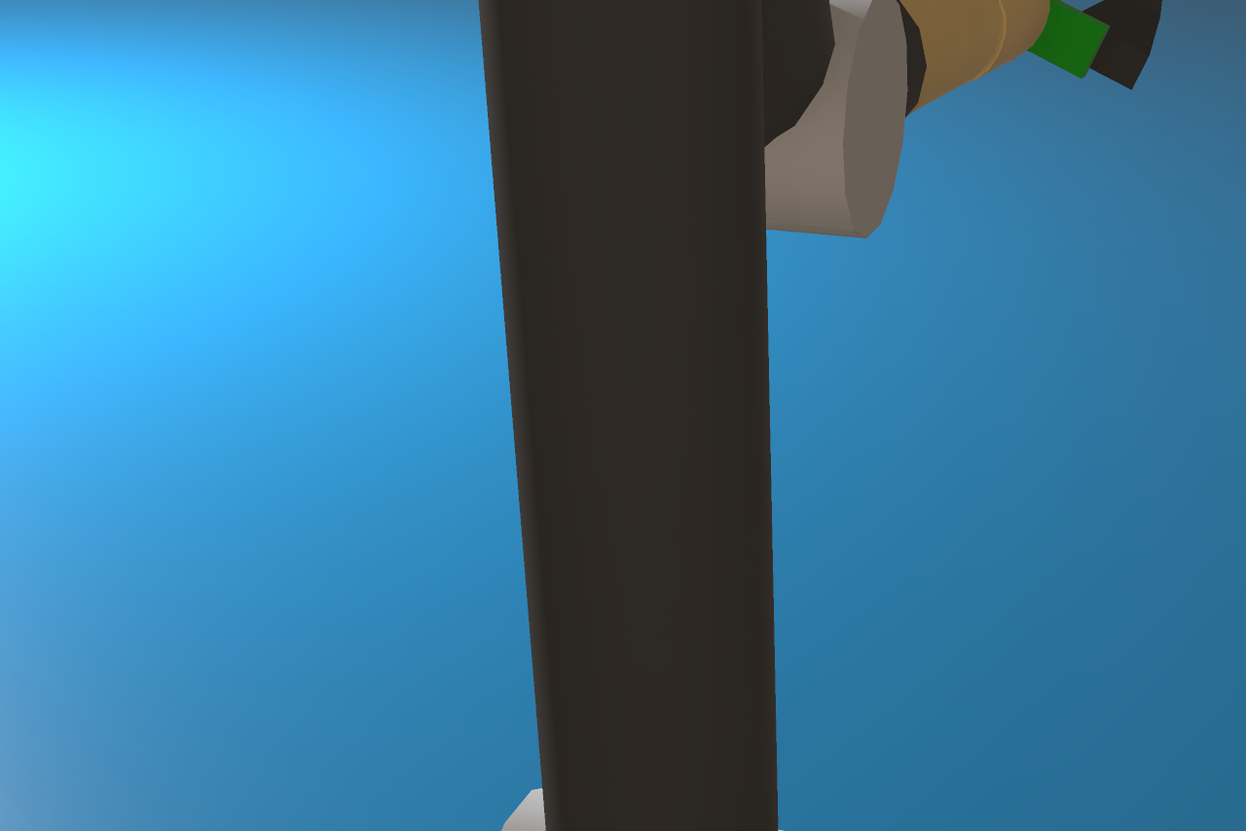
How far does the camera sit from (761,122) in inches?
14.80

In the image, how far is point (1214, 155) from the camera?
1.702m

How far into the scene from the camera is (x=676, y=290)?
14.58 inches

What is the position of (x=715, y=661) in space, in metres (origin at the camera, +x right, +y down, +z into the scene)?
(0.018, 0.049, 0.407)

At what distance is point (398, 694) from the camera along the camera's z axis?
32.86 inches

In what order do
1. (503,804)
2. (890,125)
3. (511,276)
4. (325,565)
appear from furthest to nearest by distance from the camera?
(325,565)
(503,804)
(890,125)
(511,276)

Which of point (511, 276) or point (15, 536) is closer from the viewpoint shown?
point (511, 276)

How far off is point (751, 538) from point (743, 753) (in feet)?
0.162

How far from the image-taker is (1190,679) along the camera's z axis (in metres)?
0.839

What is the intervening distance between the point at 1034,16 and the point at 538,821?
37.2cm

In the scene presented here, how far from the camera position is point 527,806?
1.540 ft

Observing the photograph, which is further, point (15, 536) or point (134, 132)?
point (134, 132)

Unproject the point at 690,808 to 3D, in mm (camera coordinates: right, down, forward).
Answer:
(14, 80, 420)

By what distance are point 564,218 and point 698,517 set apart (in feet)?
0.214

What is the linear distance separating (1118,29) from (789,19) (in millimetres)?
286

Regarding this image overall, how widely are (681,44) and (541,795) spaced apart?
19.7cm

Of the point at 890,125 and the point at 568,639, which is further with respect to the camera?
the point at 890,125

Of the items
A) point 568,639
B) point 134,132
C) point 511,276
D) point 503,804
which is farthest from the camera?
point 134,132

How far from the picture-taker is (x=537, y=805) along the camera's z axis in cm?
47.0

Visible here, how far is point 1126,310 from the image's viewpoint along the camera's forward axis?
1.306m

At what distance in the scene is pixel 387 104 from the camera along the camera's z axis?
1932 millimetres

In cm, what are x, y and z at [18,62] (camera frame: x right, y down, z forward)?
(-63.4, -37.0, 215.5)

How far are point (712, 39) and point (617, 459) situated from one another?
0.265ft
